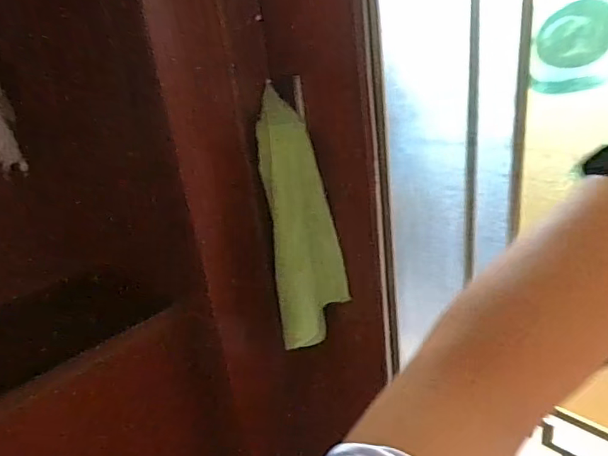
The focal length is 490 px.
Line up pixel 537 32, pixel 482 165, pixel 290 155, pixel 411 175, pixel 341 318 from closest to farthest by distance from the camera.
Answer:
pixel 537 32, pixel 482 165, pixel 411 175, pixel 290 155, pixel 341 318

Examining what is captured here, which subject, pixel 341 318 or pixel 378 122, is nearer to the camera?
pixel 378 122

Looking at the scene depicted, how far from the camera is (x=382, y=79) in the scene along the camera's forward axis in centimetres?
49.3

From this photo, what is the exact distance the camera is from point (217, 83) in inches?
21.77

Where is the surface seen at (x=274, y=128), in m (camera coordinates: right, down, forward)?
(-0.033, -0.112, 0.552)

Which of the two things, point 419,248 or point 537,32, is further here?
point 419,248

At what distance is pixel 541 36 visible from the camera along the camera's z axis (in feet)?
1.22

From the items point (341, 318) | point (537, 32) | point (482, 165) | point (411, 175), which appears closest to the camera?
point (537, 32)

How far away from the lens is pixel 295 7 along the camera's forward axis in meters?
0.59

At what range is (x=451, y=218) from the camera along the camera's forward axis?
1.595ft

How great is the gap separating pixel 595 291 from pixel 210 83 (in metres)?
0.44

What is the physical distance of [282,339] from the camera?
24.15 inches

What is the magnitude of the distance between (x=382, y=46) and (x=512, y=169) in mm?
171

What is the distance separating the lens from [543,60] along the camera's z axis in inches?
14.82

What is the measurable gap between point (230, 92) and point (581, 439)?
50.8 centimetres

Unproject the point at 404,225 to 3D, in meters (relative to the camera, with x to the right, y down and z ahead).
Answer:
(0.110, -0.002, 0.536)

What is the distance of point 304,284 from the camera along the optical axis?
593mm

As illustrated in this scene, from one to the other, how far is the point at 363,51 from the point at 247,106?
0.513ft

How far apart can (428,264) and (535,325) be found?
11.87 inches

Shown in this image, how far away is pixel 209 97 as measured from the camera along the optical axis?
54.7cm

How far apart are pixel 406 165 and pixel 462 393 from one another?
12.80 inches

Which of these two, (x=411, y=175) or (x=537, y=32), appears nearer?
(x=537, y=32)

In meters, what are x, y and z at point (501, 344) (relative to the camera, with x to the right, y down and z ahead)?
(0.088, 0.052, 0.220)
